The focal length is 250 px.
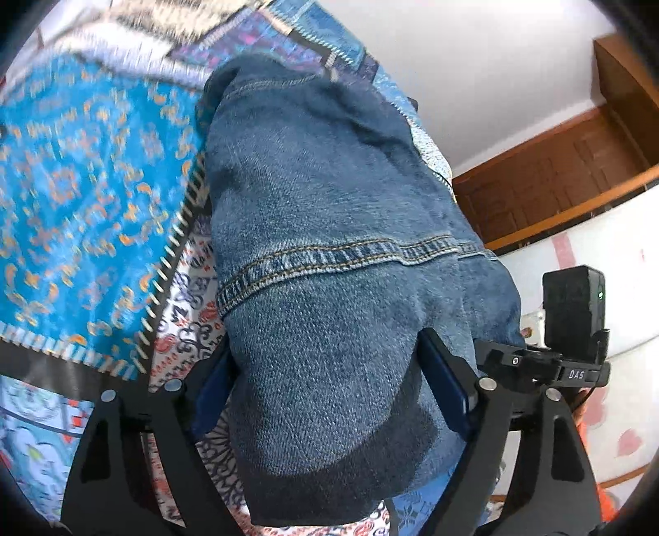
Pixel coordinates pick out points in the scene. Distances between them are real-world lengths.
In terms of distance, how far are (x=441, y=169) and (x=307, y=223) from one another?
0.502 m

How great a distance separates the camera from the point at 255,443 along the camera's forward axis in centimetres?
8.0

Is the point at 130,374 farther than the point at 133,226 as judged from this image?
No

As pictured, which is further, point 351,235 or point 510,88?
point 510,88

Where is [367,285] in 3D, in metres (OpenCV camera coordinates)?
(0.015, 0.008, 0.099)

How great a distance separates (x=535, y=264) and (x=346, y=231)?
1.383 meters

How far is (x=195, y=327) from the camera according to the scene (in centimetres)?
15.1

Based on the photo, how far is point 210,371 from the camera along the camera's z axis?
0.265 ft

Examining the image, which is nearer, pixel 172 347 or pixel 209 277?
pixel 172 347

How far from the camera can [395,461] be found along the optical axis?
3.14 inches

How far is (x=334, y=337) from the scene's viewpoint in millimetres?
90

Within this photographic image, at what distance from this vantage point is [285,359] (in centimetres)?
8.7

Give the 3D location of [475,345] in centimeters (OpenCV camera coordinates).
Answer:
(10.7, 5.9, 15.6)

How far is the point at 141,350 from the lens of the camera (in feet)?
0.396

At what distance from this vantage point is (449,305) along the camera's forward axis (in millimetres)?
119

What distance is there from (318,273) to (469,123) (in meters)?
2.108

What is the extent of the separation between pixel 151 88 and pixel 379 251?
0.847 feet
